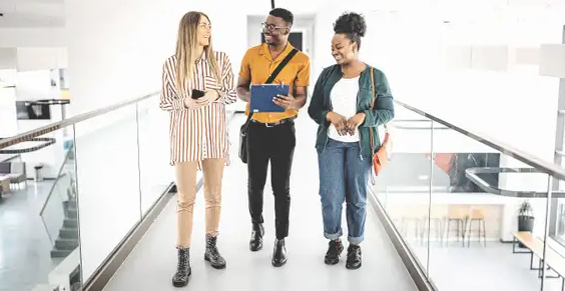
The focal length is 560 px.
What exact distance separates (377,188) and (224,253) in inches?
81.5

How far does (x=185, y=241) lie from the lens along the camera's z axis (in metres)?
2.76

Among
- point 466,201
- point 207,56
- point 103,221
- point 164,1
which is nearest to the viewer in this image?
point 207,56

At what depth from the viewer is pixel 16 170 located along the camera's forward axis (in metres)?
20.4

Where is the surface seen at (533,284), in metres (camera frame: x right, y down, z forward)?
(5.63, 3.12, 12.53)

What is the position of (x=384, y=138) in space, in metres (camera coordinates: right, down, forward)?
(0.54, -0.04, 2.95)

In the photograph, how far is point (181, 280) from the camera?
2.74 metres

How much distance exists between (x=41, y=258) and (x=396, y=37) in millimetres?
10031

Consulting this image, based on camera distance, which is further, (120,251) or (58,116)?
(58,116)

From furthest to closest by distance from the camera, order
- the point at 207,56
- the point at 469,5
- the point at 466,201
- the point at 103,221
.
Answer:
the point at 466,201 → the point at 469,5 → the point at 103,221 → the point at 207,56

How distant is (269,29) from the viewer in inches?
109

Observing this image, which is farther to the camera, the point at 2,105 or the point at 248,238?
the point at 2,105

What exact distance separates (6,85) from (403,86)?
11784 millimetres

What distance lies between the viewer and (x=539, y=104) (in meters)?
14.7

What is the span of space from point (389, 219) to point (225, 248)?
1.17m

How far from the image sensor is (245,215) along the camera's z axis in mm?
4020

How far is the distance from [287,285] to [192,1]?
19.5ft

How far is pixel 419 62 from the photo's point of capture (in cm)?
1665

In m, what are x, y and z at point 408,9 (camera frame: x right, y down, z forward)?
(2.42, -2.62, 10.78)

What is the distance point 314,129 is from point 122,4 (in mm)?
3536

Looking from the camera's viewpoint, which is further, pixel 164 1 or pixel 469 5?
pixel 469 5

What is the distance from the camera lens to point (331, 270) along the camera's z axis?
117 inches

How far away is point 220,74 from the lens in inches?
108
